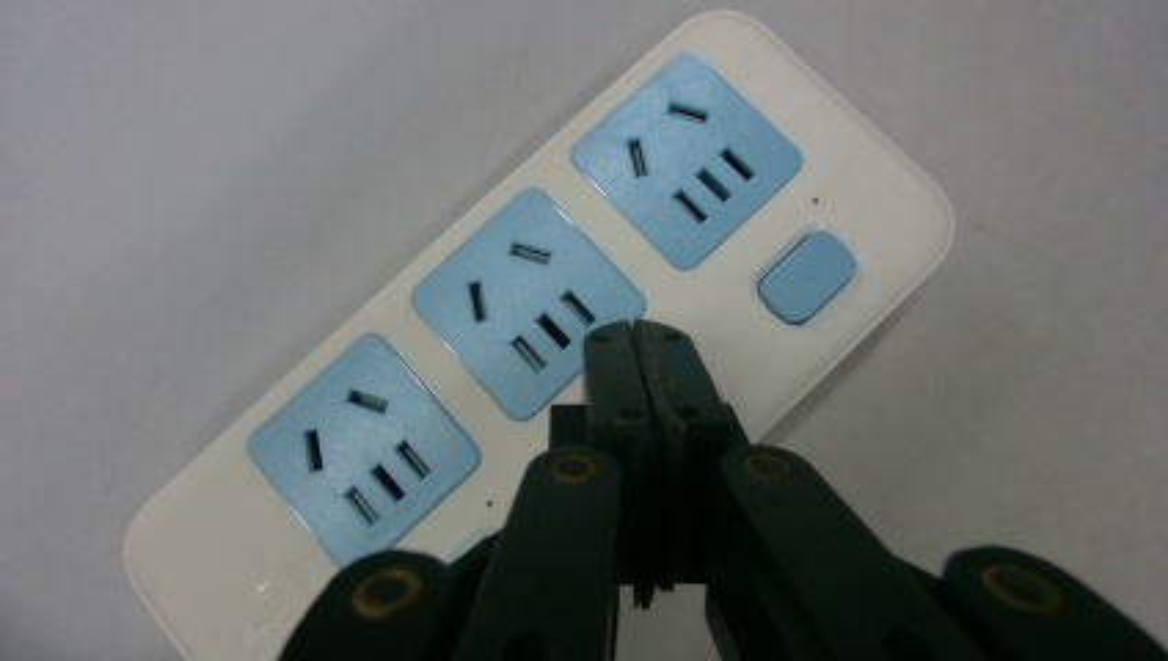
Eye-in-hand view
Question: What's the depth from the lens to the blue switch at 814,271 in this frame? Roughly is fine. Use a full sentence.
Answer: Relative to the camera, the blue switch at 814,271 sits at a depth of 11 cm.

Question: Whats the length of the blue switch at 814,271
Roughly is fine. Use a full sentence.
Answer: In real life, the blue switch at 814,271 is about 2 cm long.

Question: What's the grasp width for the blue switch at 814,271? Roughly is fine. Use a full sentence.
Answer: In reality, the blue switch at 814,271 is 1 cm wide.

